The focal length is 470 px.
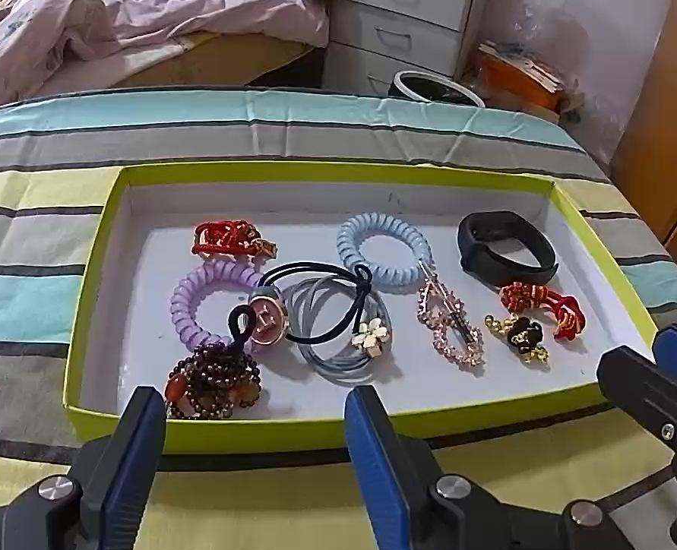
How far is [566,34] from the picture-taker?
1.320 m

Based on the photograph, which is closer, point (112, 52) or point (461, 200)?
point (461, 200)

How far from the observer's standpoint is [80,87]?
2.093 feet

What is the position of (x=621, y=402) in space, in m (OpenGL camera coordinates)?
(0.096, -0.041, -0.131)

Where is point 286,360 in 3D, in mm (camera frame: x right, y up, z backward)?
(-22, -37, -198)

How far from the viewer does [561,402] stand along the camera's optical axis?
18.5cm

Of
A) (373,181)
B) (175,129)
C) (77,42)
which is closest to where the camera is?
(373,181)

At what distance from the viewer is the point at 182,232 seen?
0.801 feet

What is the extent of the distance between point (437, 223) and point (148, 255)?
0.172m

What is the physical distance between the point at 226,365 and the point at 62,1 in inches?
27.43

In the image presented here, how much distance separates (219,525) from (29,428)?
0.280 feet

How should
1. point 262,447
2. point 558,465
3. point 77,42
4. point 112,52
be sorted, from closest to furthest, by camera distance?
point 262,447 → point 558,465 → point 77,42 → point 112,52

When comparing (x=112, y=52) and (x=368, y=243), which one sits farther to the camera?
(x=112, y=52)

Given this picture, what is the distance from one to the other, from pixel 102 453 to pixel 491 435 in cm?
16.5

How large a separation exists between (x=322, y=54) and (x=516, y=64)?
0.617 metres

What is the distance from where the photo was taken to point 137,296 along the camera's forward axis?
0.208 meters

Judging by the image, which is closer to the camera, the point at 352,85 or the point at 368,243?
the point at 368,243

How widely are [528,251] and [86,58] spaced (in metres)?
0.758

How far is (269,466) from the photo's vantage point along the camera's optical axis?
166 millimetres

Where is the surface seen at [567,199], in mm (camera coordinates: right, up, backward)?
(156, 50, -285)

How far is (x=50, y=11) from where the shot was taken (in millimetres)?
518

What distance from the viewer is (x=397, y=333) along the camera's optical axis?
22.1cm

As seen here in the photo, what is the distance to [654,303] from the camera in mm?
278
